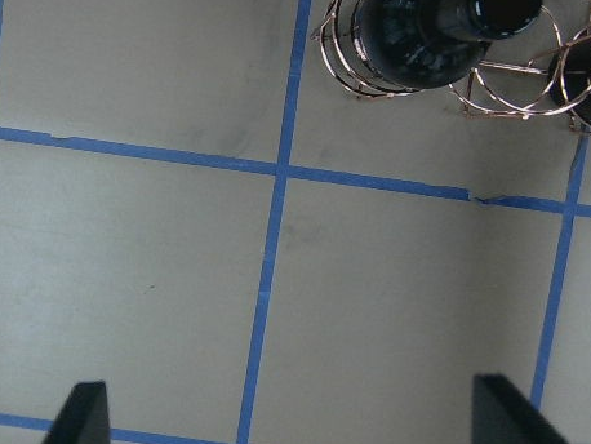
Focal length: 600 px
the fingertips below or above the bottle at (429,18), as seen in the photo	Below.
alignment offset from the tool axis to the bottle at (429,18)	Right by 0.078 meters / up by 0.120 meters.
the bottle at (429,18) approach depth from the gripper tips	0.139 meters.
